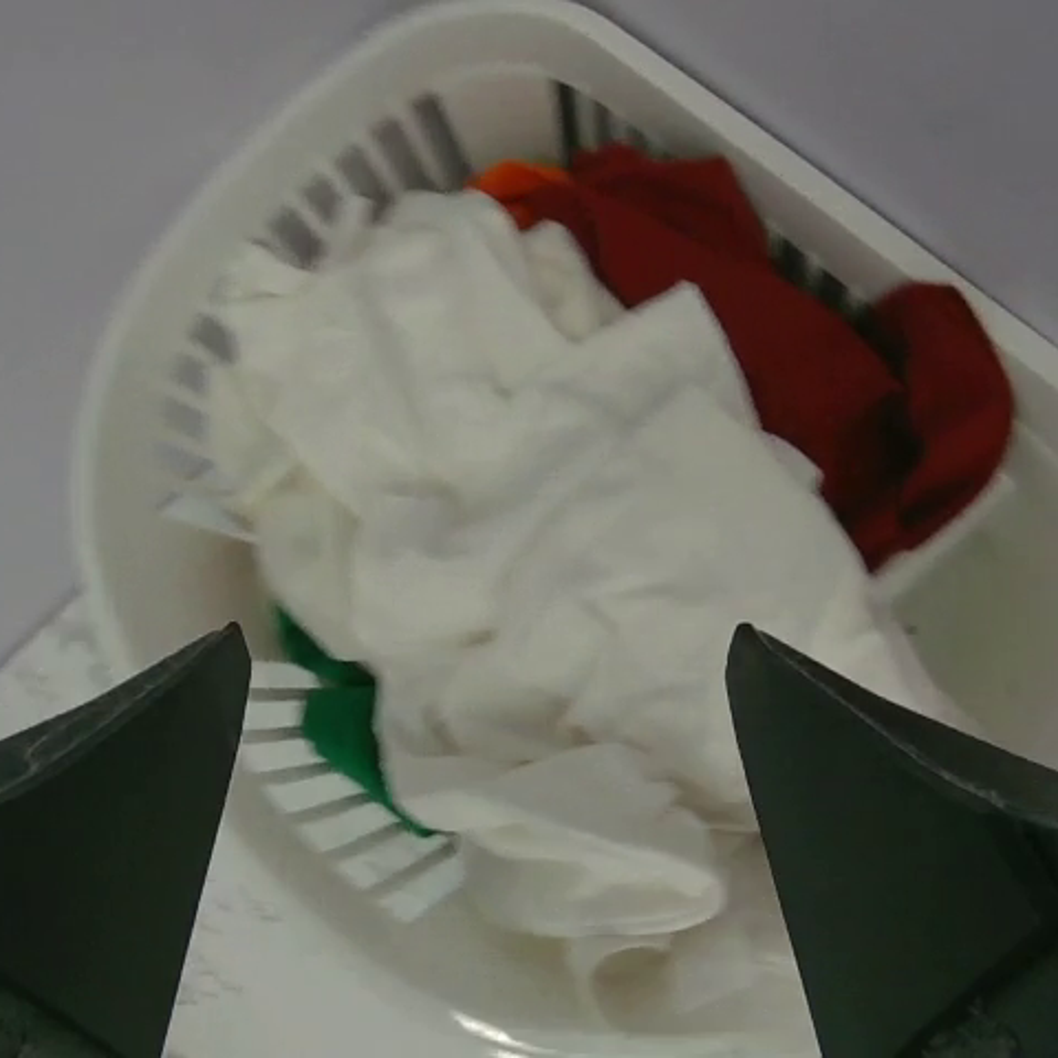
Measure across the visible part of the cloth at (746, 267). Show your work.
Real size ≈ 19.5 cm
Opposite edges: (622, 146), (977, 493)
Size in pixels = sqrt((977 - 622)^2 + (493 - 146)^2) = 496 px
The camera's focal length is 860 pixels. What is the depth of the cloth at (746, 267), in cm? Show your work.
Distance = focal length * real size / size in pixels = 860 * 19.5 / 496 = 33.8 cm
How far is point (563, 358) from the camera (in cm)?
33.7
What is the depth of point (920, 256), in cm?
29.5
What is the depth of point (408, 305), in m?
0.374
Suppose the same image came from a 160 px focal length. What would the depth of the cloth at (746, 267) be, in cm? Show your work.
Distance = focal length * real size / size in pixels = 160 * 19.5 / 496 = 6.3 cm
